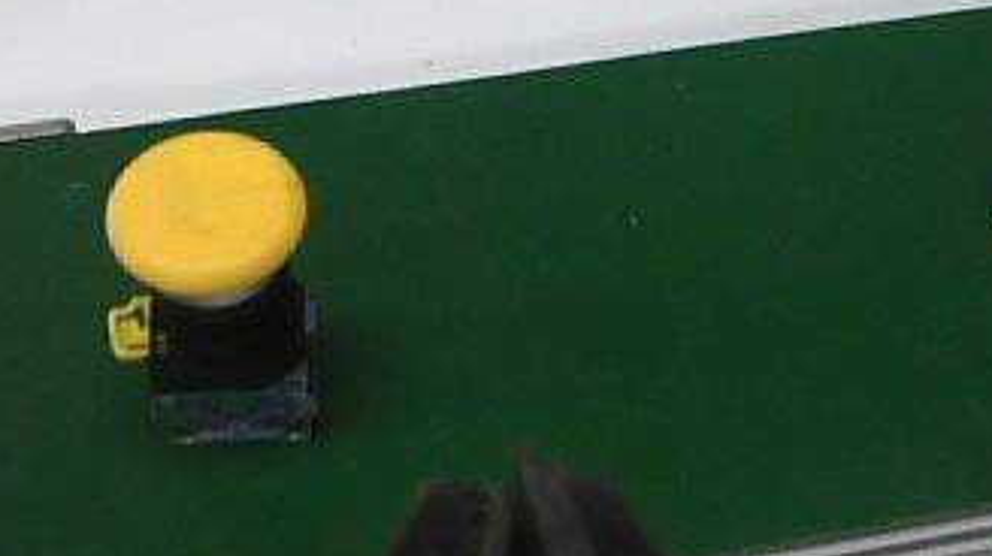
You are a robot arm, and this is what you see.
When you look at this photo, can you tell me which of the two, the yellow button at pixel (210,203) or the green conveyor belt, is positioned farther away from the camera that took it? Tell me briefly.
The green conveyor belt lies farther out.
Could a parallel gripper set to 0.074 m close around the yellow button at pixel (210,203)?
Yes.
